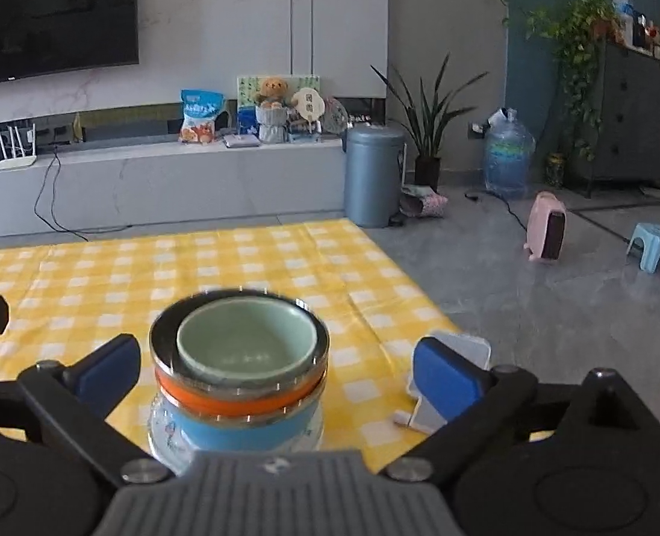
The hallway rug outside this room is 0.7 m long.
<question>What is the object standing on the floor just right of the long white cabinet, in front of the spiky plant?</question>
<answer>A blue-grey trash can</answer>
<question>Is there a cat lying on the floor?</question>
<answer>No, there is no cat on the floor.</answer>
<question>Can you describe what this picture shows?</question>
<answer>A gripper reaches toward a stack of bowls on a table with a yellow checked cloth, in a living room with a TV, plants and a long low cabinet.</answer>
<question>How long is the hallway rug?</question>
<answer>0.7 m</answer>
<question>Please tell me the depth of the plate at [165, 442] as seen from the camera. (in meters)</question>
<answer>0.31</answer>
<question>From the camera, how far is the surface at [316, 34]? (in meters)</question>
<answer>1.82</answer>
